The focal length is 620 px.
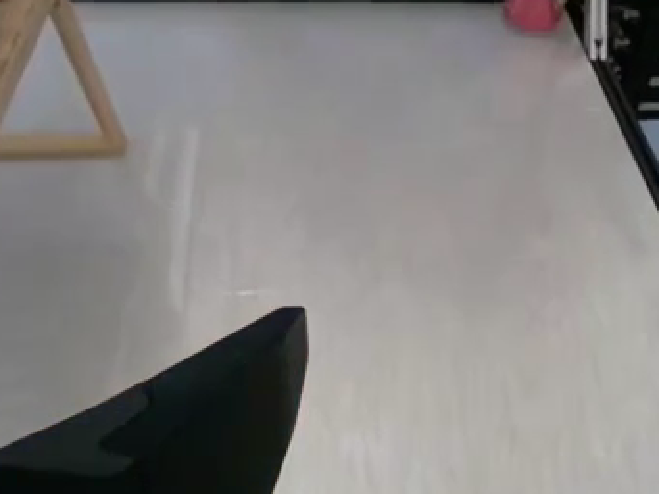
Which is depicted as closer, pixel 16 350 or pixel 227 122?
pixel 16 350

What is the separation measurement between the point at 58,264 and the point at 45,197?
0.072m

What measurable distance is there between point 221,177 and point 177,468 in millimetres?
487

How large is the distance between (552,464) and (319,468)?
148mm

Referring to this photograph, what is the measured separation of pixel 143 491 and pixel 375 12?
0.689m

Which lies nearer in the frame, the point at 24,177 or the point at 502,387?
the point at 502,387

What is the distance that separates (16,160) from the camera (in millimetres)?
564

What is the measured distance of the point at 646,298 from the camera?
456 millimetres

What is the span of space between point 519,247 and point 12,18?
0.376 meters

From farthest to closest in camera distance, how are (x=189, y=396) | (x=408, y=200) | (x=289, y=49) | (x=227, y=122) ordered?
1. (x=289, y=49)
2. (x=227, y=122)
3. (x=408, y=200)
4. (x=189, y=396)

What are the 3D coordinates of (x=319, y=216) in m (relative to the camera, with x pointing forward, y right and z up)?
(0.517, -0.006, 0.025)

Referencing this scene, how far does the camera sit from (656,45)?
2.417 feet

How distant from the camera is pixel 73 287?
486 mm

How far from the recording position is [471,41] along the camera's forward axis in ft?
2.150

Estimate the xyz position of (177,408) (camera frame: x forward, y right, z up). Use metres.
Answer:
(0.073, -0.016, -0.018)

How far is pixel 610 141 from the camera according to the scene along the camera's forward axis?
55.9cm

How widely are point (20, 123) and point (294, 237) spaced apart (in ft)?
0.899

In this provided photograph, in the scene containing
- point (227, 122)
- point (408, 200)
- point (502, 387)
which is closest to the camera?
point (502, 387)

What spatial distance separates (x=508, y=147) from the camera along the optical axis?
1.834 ft

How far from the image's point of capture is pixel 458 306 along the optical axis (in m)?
0.461

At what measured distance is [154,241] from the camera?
0.509 m

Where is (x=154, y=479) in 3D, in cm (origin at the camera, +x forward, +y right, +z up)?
(6.7, -1.7, -2.3)
